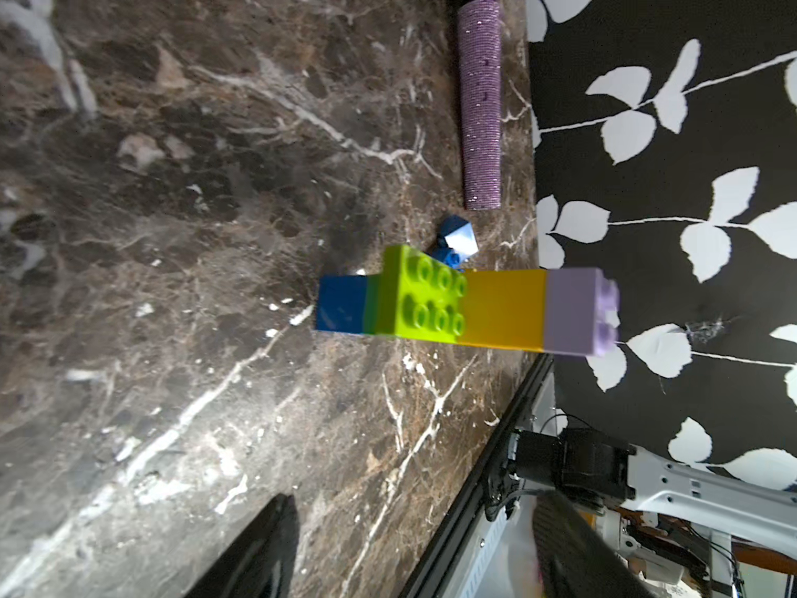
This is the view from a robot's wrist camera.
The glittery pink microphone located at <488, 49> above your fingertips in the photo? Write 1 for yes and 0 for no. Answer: 1.
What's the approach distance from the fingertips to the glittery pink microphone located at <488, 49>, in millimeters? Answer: Along the gripper's pointing direction, the glittery pink microphone located at <488, 49> lies ahead of the fingertips by 349 millimeters.
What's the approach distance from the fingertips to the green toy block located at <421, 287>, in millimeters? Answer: Along the gripper's pointing direction, the green toy block located at <421, 287> lies ahead of the fingertips by 62 millimeters.
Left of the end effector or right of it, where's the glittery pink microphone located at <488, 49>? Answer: To bring the tool in line with the glittery pink microphone located at <488, 49>, nudge it right.
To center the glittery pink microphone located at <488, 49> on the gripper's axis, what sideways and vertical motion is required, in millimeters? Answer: In the end effector's frame, pointing the fingers straight at the glittery pink microphone located at <488, 49> calls for a shift of 76 millimeters right and 142 millimeters up.
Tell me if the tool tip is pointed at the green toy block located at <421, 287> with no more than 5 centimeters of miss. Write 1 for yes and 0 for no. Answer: 1
